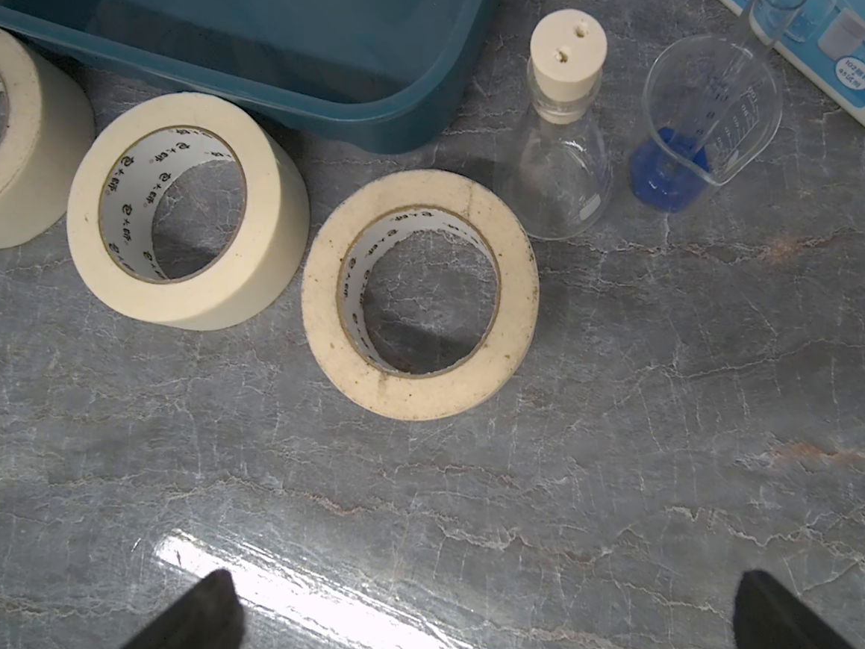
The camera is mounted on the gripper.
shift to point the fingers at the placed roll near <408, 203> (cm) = left by 4.0; up by 2.1
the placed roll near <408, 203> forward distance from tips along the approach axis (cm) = 18.8
